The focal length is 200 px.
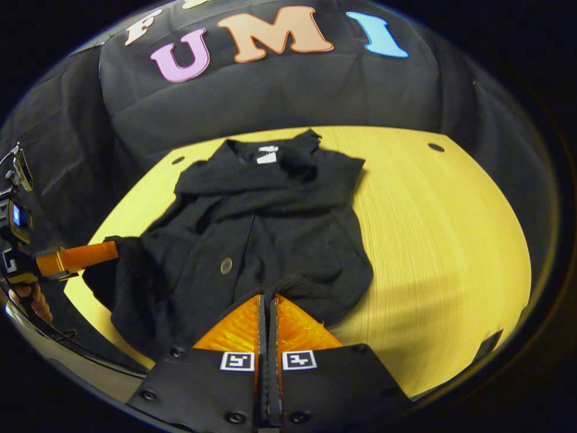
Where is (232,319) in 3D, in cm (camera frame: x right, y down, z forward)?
(-3.1, 6.7, 9.8)

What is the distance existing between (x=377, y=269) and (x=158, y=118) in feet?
3.526

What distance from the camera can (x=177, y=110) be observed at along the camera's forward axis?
0.682m

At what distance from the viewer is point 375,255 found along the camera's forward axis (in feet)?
0.757

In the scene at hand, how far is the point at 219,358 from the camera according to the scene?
2.24 inches

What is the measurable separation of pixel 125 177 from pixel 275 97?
98.6 centimetres

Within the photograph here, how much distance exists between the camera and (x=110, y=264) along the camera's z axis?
0.167m

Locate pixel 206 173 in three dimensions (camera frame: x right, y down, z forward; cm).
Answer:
(-17.3, -11.0, 39.5)

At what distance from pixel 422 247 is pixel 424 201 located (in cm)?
11.5

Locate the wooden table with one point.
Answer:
[441,228]

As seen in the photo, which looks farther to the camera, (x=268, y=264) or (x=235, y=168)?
(x=235, y=168)

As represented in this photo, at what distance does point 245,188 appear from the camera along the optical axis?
1.057ft

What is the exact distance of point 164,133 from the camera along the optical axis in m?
0.773

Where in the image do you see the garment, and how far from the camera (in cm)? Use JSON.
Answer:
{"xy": [267, 223], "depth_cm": 29.8}

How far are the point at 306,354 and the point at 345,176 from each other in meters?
0.312

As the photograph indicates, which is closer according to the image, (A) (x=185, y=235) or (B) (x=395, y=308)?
(B) (x=395, y=308)

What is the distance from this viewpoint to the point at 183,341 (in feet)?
0.522

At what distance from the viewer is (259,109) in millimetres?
687

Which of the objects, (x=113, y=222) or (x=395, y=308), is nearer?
(x=395, y=308)
